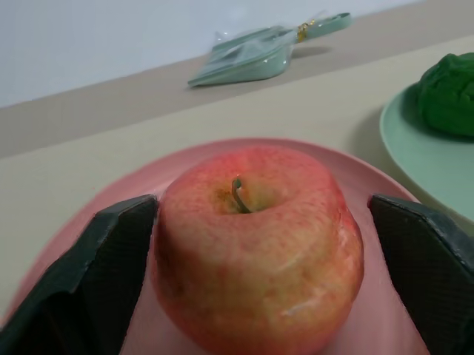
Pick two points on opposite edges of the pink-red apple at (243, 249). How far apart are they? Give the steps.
True size ~ 6.1 cm
Opposite edges: (155, 249), (362, 249)
Size in pixels = 362 - 155 = 207 px
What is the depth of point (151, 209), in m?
0.09
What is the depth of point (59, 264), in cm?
6.1
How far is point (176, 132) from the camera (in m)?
0.29
